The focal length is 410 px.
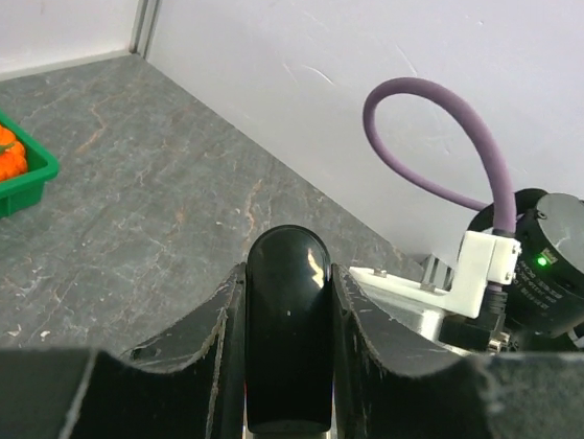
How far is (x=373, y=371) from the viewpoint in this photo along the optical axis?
0.209ft

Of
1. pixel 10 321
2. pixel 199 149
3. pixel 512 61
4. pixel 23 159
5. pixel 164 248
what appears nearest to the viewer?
pixel 10 321

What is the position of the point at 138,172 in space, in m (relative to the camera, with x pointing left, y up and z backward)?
(0.224, 0.068, -0.600)

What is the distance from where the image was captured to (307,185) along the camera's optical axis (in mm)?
774

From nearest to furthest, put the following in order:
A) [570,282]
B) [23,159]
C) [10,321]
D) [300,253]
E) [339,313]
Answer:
[339,313]
[300,253]
[570,282]
[10,321]
[23,159]

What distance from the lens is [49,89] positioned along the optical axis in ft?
2.082

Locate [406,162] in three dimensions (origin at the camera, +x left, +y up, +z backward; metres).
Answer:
(-0.203, 0.100, -0.720)

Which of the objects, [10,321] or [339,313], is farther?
[10,321]

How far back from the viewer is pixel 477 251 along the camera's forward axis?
140 millimetres

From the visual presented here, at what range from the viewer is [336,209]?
763 millimetres

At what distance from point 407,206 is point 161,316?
48.2 cm

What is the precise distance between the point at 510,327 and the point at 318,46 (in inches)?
23.87

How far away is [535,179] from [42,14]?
2.655 ft

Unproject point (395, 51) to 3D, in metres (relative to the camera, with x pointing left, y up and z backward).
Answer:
(-0.164, 0.266, -0.648)

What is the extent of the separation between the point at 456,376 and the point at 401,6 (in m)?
0.683

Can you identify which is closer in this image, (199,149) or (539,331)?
(539,331)

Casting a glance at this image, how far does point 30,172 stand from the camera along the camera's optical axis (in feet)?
1.446

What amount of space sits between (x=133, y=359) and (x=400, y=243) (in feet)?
2.493

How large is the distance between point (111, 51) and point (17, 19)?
20.4cm

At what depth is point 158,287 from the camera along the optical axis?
489 mm

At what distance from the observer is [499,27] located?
1.870 feet

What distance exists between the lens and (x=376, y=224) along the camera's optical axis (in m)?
0.795
